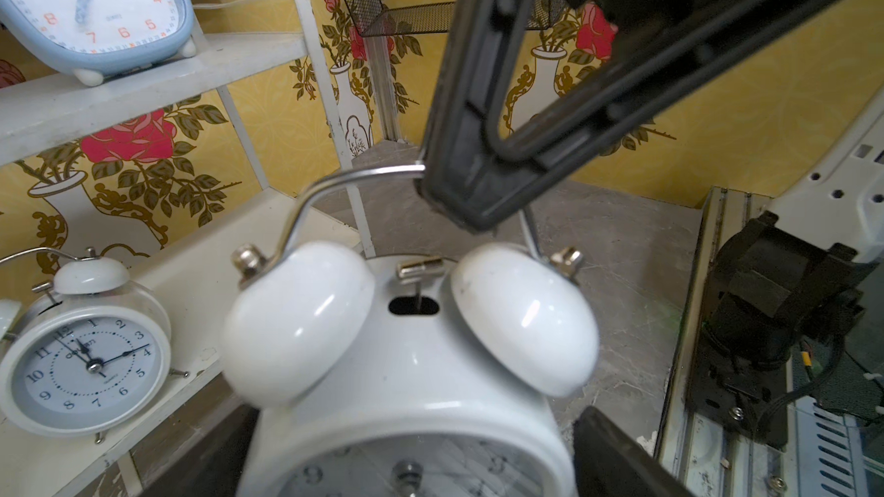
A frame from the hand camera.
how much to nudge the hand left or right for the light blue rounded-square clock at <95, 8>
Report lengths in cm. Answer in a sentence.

I need to move sideways to line up with the light blue rounded-square clock at <95, 8>, and the move is 18.1 cm left.

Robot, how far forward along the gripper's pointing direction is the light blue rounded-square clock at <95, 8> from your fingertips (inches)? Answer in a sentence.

Measured along the approach axis, the fingertips are short of the light blue rounded-square clock at <95, 8> by 6.4 in.

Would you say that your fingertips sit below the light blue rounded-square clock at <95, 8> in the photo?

Yes.

